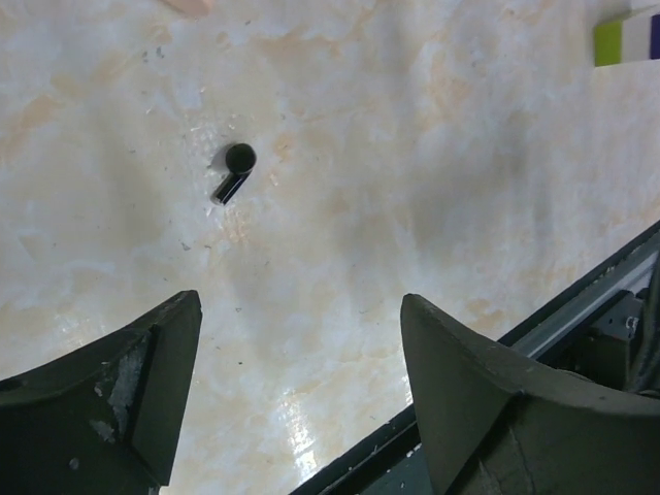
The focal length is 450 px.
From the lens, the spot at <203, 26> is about 0.199 meters away.
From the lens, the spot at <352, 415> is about 0.302 meters away.
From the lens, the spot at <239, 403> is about 0.248 meters away.
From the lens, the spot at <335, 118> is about 0.250 meters away.
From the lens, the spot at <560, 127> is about 0.381 meters away.
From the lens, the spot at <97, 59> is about 0.176 meters away.
